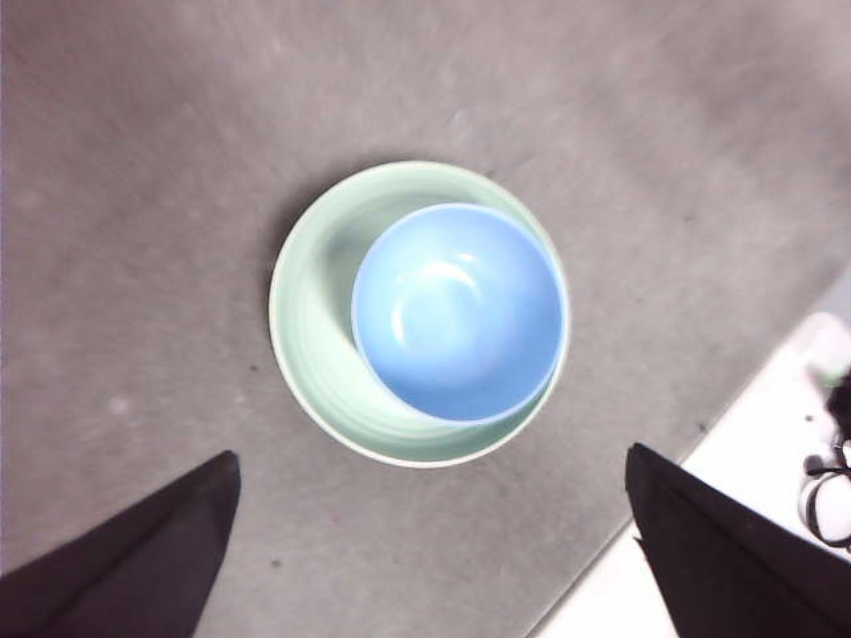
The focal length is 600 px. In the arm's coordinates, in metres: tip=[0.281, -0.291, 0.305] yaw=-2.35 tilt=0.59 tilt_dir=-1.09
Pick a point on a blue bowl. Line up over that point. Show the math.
Blue bowl: pixel (459, 305)
Where the gripper would land: (353, 451)
Error right in the image: about 0.071 m
Error up in the image: about 0.099 m
Image right, in the arm's axes = (cos(yaw), sin(yaw)) = (cos(-2.35), sin(-2.35)) = (-0.703, -0.711)
Image up, in the arm's axes = (-sin(yaw), cos(yaw)) = (0.711, -0.703)
Move = error right * image right + error up * image up = 0.071 * (-0.703, -0.711) + 0.099 * (0.711, -0.703) = (0.020, -0.120) m
Goal = tip + move = (0.281, -0.291) + (0.020, -0.120) = (0.301, -0.411) m
Distance to move = sqrt(0.020^2 + (-0.120)^2) = 0.122 m
Lined up before the move (within 0.02 m)? 0.122 >= 0.02, so no
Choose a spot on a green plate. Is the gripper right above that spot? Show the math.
Green plate: pixel (326, 372)
Where the gripper would land: (353, 451)
Error right in the image: about -0.018 m
Error up in the image: about 0.050 m
Image right, in the arm's axes = (cos(yaw), sin(yaw)) = (cos(-2.35), sin(-2.35)) = (-0.703, -0.711)
Image up, in the arm's axes = (-sin(yaw), cos(yaw)) = (0.711, -0.703)
Move = error right * image right + error up * image up = -0.018 * (-0.703, -0.711) + 0.050 * (0.711, -0.703) = (0.048, -0.022) m
Goal = tip + move = (0.281, -0.291) + (0.048, -0.022) = (0.329, -0.313) m
Distance to move = sqrt(0.048^2 + (-0.022)^2) = 0.053 m
Lined up (within 0.02 m)? 0.053 >= 0.02, so no
